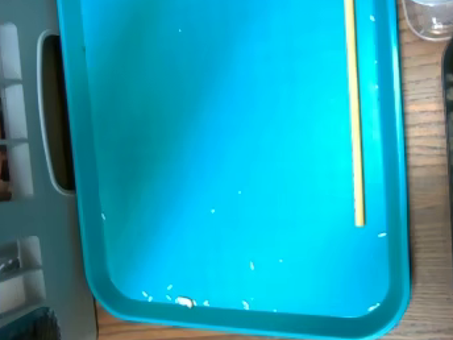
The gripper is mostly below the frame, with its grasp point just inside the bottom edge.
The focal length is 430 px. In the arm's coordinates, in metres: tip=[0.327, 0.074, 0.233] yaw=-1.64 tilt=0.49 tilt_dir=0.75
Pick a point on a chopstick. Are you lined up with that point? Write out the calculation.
Chopstick: at (360, 203)
Going straight down, the gripper lands at: (382, 194)
Gap right in the image ≈ -0.016 m
Gap up in the image ≈ -0.008 m
Image right, in the arm's axes = (cos(yaw), sin(yaw)) = (cos(-1.64), sin(-1.64)) = (-0.069, -0.998)
Image up, in the arm's axes = (-sin(yaw), cos(yaw)) = (0.998, -0.069)
Move = gap right * image right + gap up * image up = -0.016 * (-0.069, -0.998) + (-0.008) * (0.998, -0.069) = (-0.007, 0.017) m
New position = tip + move = (0.327, 0.074) + (-0.007, 0.017) = (0.320, 0.091) m
Distance to move = sqrt((-0.007)^2 + 0.017^2) = 0.018 m
Lined up (within 0.02 m)? 0.018 < 0.02, so yes
